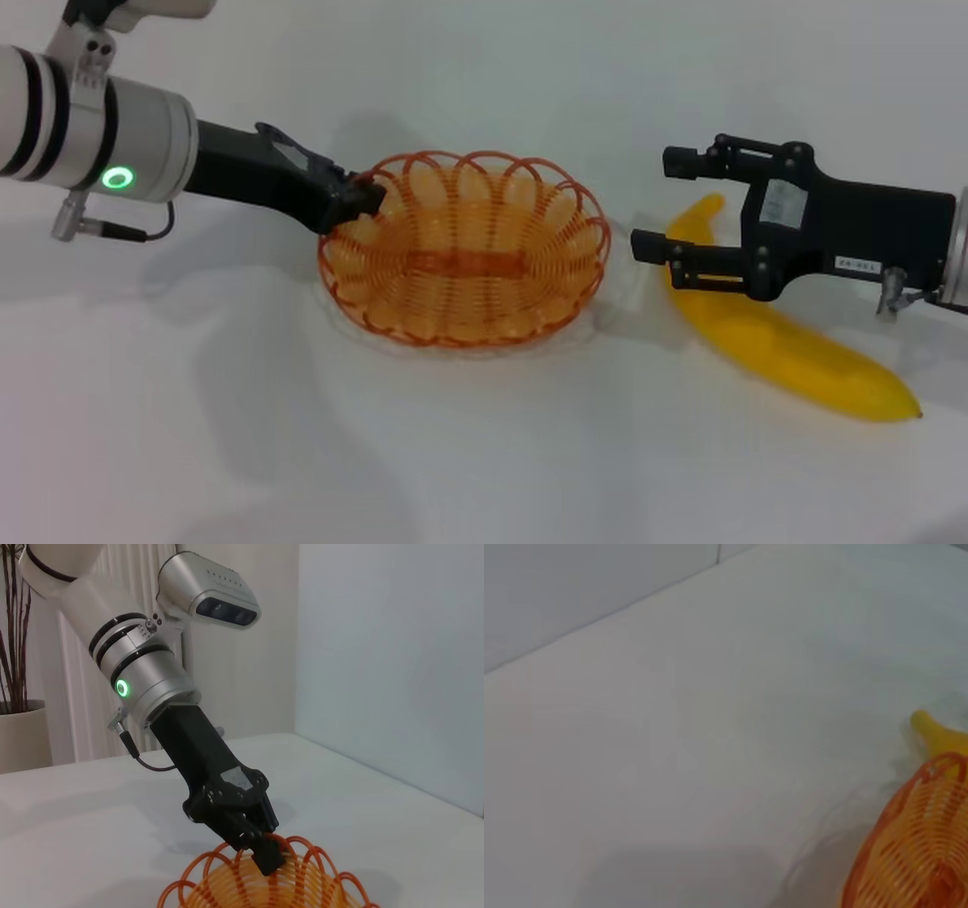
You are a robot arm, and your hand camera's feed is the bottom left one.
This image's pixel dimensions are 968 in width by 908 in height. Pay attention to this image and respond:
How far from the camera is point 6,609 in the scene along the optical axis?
72.75 inches

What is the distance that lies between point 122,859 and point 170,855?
45mm

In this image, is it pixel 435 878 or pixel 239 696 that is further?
pixel 239 696

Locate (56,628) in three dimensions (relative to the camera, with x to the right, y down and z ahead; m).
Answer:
(-0.521, -0.273, 1.417)

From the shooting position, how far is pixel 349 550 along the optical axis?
2.230ft

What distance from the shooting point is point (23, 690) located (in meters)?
1.94

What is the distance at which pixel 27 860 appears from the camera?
0.47 metres

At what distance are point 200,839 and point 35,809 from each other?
0.22 metres

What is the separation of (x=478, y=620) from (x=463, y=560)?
6.5cm

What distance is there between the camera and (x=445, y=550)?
1.735ft

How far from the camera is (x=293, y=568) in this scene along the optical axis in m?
0.90

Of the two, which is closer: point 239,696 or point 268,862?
point 268,862

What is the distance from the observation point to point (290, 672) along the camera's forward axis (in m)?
0.95

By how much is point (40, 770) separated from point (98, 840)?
0.906ft

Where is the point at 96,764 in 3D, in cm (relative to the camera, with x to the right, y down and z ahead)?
(-21.7, 5.8, 74.3)

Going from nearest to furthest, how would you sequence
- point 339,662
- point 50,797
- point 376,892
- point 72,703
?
point 376,892
point 50,797
point 339,662
point 72,703

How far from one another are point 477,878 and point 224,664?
3.025ft

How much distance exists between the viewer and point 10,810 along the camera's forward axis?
58.9 cm

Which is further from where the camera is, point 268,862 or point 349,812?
point 349,812

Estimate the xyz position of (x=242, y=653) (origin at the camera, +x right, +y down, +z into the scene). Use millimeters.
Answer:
(0, -169, 1153)

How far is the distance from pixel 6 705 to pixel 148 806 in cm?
160.1

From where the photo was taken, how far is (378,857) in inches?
17.88

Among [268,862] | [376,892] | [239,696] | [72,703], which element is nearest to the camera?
[268,862]
